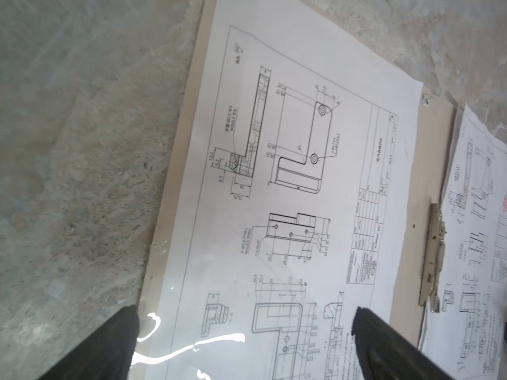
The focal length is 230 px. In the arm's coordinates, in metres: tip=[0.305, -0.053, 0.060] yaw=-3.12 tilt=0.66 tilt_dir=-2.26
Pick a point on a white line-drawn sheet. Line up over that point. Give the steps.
White line-drawn sheet: at (289, 235)
Spot straight below the gripper: (205, 275)
Offset right in the image: about 0.062 m
Offset up in the image: about 0.017 m
Image right, in the arm's axes = (cos(yaw), sin(yaw)) = (cos(-3.12), sin(-3.12)) = (-1.000, -0.022)
Image up, in the arm's axes = (-sin(yaw), cos(yaw)) = (0.022, -1.000)
Move = offset right * image right + offset up * image up = 0.062 * (-1.000, -0.022) + 0.017 * (0.022, -1.000) = (-0.062, -0.018) m
Target = tip + move = (0.305, -0.053) + (-0.062, -0.018) = (0.243, -0.071) m
Length of the move = sqrt((-0.062)^2 + (-0.018)^2) = 0.065 m
Lined up to begin with (within 0.02 m)? 0.065 >= 0.02, so no
